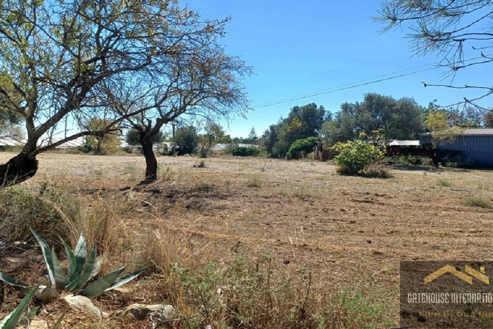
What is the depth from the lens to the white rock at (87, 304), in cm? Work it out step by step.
Opposite edges: (60, 298), (108, 314)
True size across the line of sight ≈ 34.4 cm
Size in pixels = √((108 − 60)² + (314 − 298)²) = 51 px
Focal length ≈ 320 px
Distance = focal length × true size / size in pixels = 320 × 34.4 / 51 = 215.8 cm
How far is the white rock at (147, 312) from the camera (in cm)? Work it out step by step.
Opposite edges: (122, 311), (174, 313)
True size across the line of sight ≈ 35.4 cm
Size in pixels = √((174 − 122)² + (313 − 311)²) = 52 px
Distance = focal length × true size / size in pixels = 320 × 35.4 / 52 = 217.8 cm
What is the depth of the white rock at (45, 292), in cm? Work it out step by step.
Opposite edges: (34, 293), (59, 294)
True size across the line of sight ≈ 18.0 cm
Size in pixels = √((59 − 34)² + (294 − 293)²) = 25 px
Distance = focal length × true size / size in pixels = 320 × 18.0 / 25 = 230.4 cm
